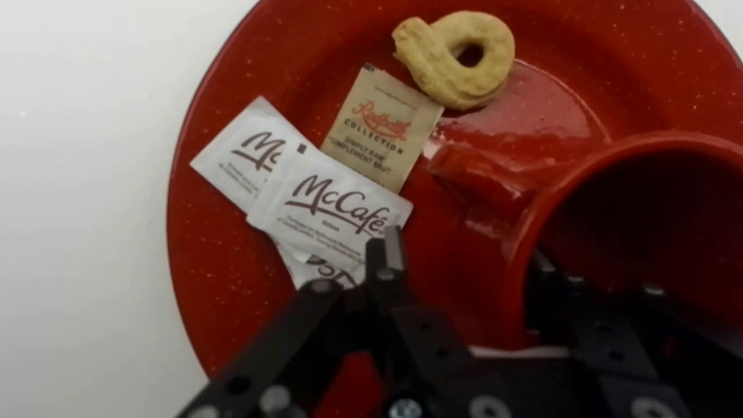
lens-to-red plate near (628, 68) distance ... 18.7 centimeters
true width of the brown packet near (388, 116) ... 4.1 centimeters
